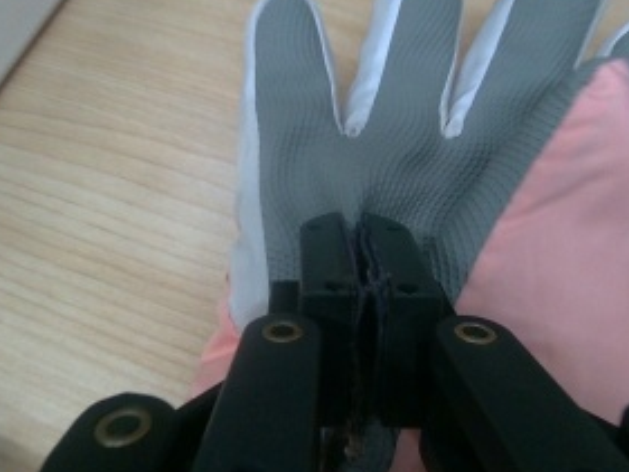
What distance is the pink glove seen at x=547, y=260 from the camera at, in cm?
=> About 11.6 centimeters.
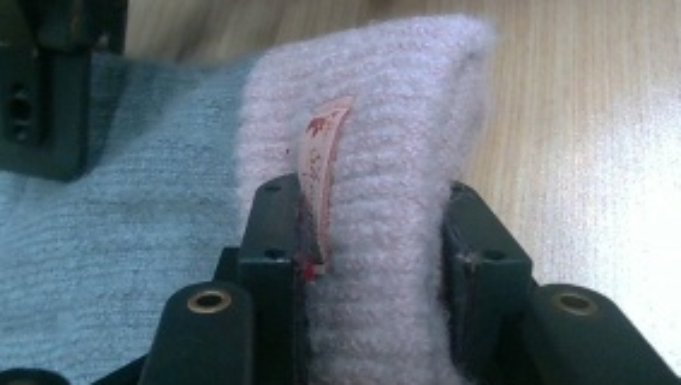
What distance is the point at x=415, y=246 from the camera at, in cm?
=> About 8.4 centimeters.
